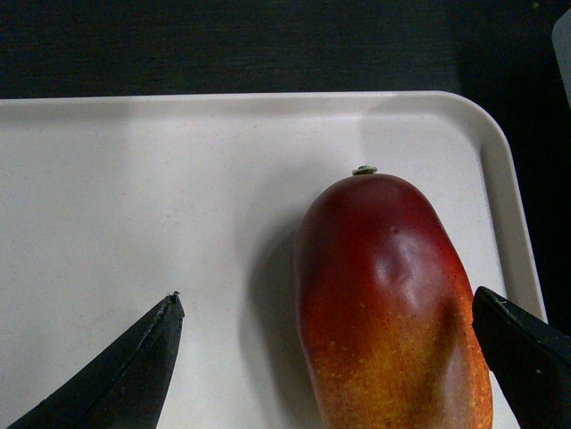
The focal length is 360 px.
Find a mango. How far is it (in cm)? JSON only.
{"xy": [393, 314], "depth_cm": 10.1}
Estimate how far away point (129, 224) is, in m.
0.154
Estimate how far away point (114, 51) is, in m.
0.172
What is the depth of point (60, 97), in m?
0.164
